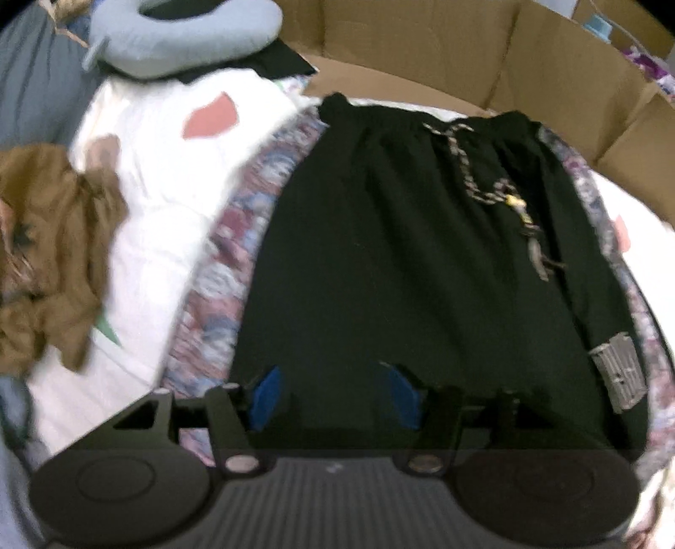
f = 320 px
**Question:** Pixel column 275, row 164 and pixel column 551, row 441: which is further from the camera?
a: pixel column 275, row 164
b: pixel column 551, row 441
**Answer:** a: pixel column 275, row 164

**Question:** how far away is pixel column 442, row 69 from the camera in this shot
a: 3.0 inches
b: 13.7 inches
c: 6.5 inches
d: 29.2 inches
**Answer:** b: 13.7 inches

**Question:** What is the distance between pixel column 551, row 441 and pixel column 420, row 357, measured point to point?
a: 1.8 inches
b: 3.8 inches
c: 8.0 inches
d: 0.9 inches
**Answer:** c: 8.0 inches

